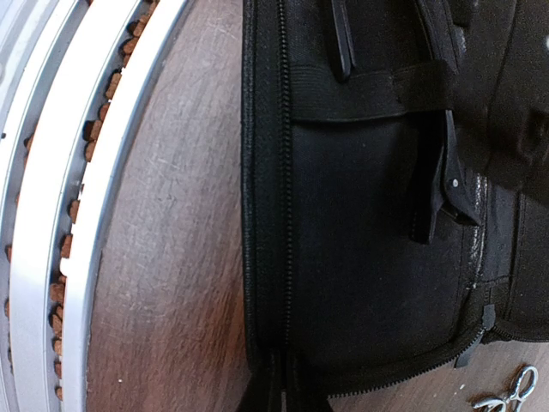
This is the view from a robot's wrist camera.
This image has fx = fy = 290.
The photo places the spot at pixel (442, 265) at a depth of 10.0 cm.
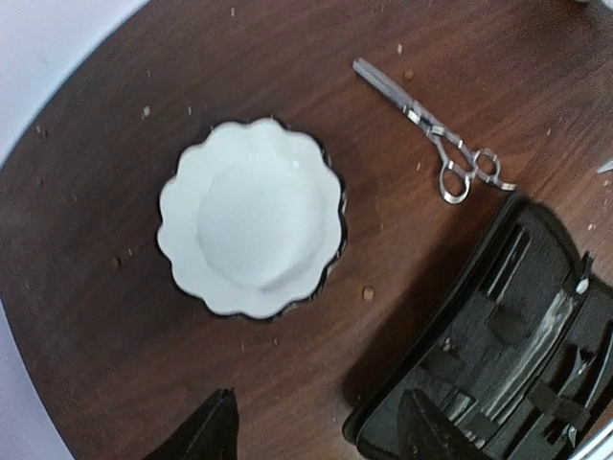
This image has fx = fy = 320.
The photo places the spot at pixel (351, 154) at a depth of 24.7 cm.
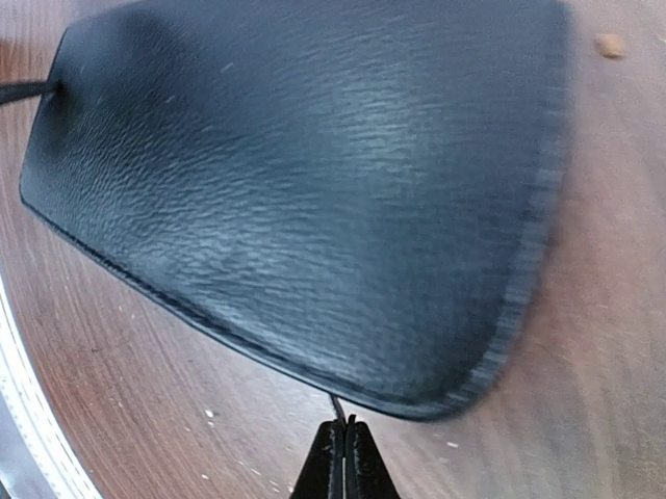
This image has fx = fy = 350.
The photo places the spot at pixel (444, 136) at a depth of 8.8 cm.
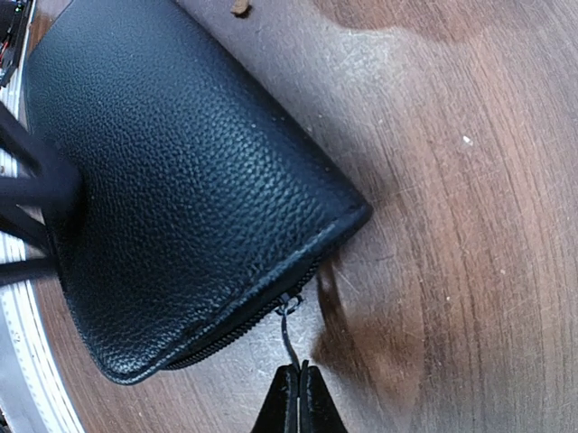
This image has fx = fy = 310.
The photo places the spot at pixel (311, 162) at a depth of 8.0 cm.
